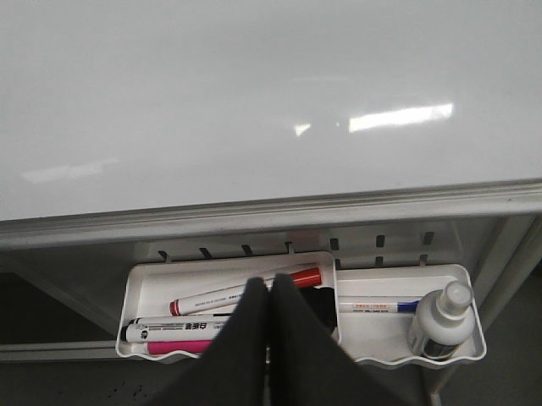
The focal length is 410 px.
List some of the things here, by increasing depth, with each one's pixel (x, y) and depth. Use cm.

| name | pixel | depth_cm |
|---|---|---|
| white spray bottle | [444, 319] | 28.2 |
| pink marker | [197, 346] | 35.7 |
| white plastic tray | [378, 339] | 36.3 |
| blue marker | [346, 304] | 37.2 |
| pink marker | [309, 277] | 38.0 |
| white plastic tray | [151, 288] | 40.5 |

